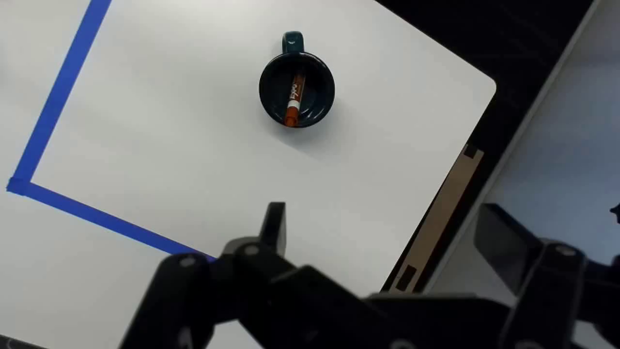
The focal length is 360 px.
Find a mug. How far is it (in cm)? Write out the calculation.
Position in the image: (296, 61)
Edge pixels: (267, 64), (333, 102)
Span in pixels = sqrt((333 - 267)^2 + (102 - 64)^2) = 76 px
Real span: about 10.3 cm
Distance from the camera = focal length * real span / span in pixels = 360 * 10.3 / 76 = 48.8 cm
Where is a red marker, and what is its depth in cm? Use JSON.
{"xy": [291, 117], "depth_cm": 47.4}
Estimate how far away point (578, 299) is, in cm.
8.7
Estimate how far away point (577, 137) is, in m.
1.29
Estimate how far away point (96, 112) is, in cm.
53.4
